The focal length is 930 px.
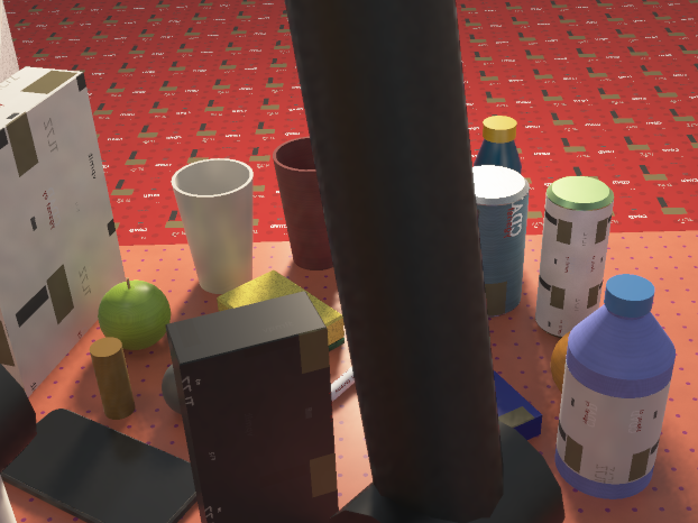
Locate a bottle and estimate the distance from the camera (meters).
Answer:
[614, 393], 0.599 meters

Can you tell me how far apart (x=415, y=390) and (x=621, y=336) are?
1.008ft

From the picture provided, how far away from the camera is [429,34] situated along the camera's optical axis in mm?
273

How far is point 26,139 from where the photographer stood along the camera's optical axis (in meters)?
0.713

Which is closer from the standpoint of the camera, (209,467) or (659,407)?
(209,467)

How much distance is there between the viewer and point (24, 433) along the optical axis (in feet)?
1.651

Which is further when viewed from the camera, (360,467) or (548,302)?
(548,302)

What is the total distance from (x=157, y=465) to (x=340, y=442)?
0.136 meters

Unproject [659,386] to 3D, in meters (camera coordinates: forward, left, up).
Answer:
(0.600, -0.200, -0.081)

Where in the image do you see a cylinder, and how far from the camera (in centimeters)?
[112, 377], 71.4 centimeters

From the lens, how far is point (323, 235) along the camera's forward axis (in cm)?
87.9

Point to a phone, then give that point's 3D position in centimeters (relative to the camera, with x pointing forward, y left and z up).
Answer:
(102,475), at (67.6, 17.9, -15.5)

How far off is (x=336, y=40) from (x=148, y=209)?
2039mm

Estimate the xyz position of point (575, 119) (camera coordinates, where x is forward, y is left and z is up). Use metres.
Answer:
(2.584, -0.627, 0.394)

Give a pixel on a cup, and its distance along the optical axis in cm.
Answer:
(218, 220), 82.3 cm

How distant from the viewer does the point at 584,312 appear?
2.564ft

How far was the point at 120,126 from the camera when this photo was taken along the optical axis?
8.734 feet

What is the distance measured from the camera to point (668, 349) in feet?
1.977

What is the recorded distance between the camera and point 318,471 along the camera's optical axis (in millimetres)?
592

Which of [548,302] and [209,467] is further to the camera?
[548,302]

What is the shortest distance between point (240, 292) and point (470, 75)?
2189 mm
